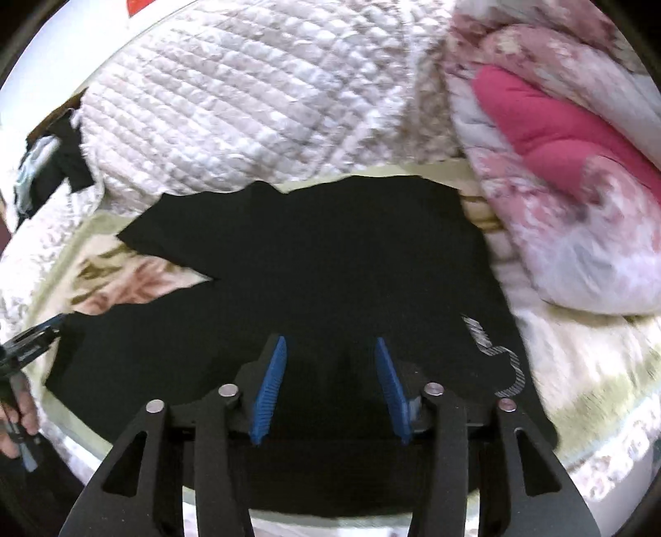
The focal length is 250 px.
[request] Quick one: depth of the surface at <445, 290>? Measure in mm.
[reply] Maybe 196 millimetres.
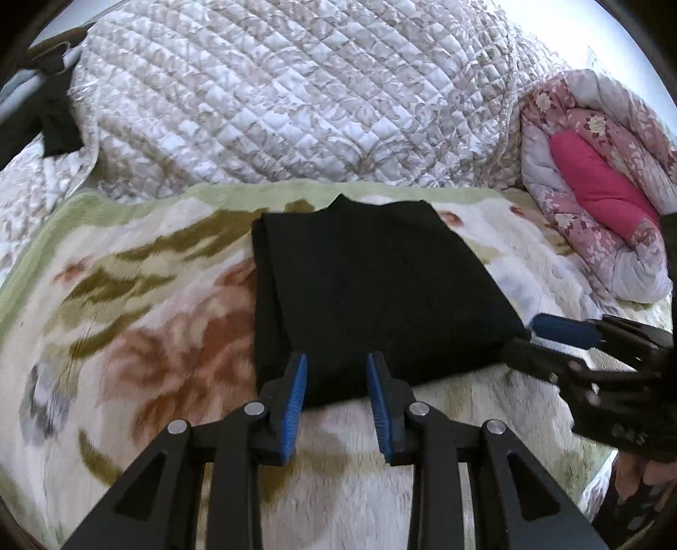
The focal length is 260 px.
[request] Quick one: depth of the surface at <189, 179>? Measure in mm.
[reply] Maybe 331 millimetres.
